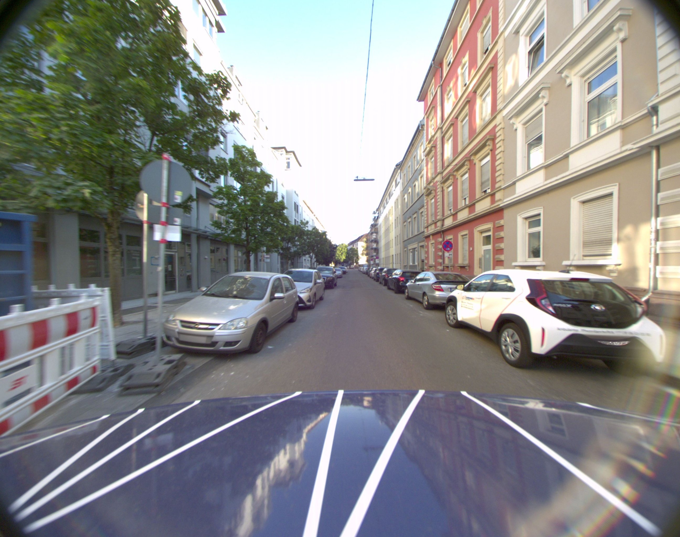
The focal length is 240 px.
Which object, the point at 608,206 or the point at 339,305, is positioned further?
the point at 339,305

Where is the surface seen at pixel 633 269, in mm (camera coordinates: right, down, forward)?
(7172, -33, 5859)

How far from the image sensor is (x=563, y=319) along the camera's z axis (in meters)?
3.23

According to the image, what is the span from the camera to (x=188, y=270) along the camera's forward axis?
1616 centimetres

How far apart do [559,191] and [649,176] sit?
95.0 inches

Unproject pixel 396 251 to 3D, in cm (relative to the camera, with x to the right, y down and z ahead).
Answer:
(856, -312, 3700)

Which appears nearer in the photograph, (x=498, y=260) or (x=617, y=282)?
(x=617, y=282)

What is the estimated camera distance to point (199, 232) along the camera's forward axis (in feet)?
45.6

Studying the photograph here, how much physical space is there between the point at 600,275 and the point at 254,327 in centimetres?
917

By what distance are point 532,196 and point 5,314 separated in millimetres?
12946

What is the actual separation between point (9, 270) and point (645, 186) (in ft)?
37.9

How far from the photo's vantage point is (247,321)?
4272 mm

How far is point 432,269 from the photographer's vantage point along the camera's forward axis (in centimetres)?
2026

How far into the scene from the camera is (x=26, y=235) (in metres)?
2.88

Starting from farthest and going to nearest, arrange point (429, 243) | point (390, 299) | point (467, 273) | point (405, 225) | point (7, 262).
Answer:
point (405, 225) > point (429, 243) > point (467, 273) > point (390, 299) > point (7, 262)

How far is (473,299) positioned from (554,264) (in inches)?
219

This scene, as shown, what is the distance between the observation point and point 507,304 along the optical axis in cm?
389

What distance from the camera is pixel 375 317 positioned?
25.6ft

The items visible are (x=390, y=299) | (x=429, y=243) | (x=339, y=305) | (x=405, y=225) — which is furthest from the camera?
(x=405, y=225)

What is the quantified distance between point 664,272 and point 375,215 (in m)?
57.4

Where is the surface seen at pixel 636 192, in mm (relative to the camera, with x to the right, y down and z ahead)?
(7179, -1904, 5800)

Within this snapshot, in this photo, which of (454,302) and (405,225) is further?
(405,225)

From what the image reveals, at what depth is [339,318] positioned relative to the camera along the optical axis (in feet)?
25.4
